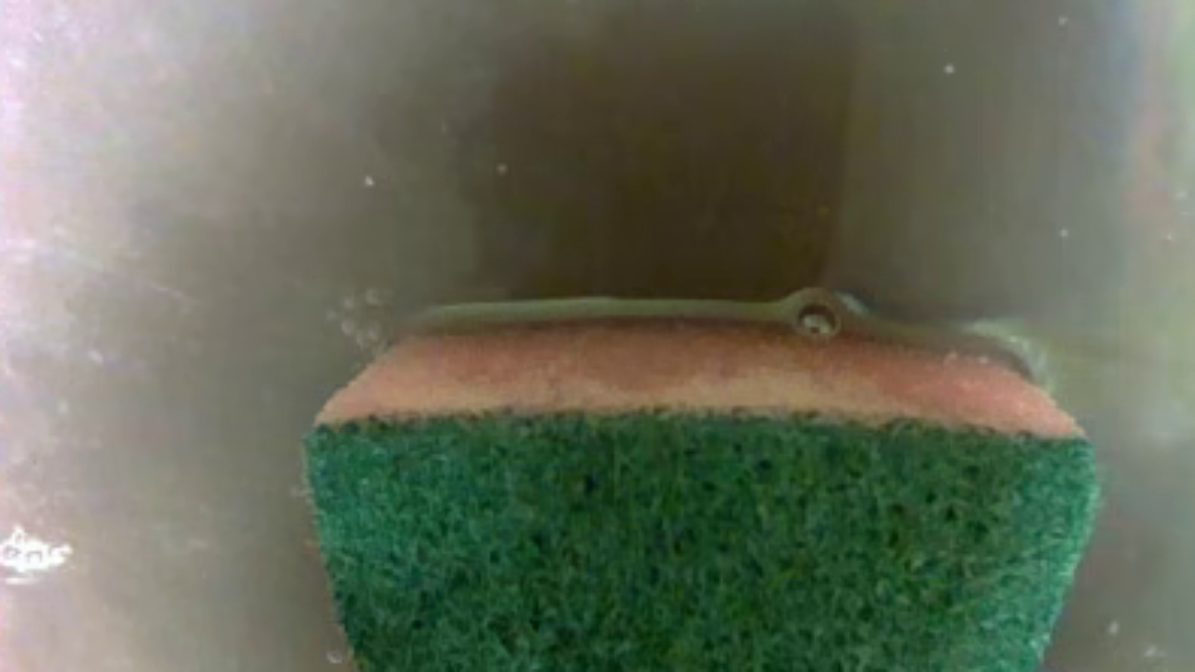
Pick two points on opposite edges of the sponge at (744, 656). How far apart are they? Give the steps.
Actual span ≈ 5.0 cm
Edge pixels: (358, 656), (1039, 656)
Apparent span = 1039 − 358 = 681 px
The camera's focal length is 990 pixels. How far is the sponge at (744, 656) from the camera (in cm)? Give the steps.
Distance = focal length × actual span ÷ apparent span = 990 × 5.0 ÷ 681 = 7.3 cm
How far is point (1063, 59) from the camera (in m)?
0.083
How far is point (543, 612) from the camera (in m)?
0.069
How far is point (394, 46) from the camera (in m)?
0.082
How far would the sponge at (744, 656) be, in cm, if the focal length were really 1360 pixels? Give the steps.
Distance = focal length × actual span ÷ apparent span = 1360 × 5.0 ÷ 681 = 10.0 cm
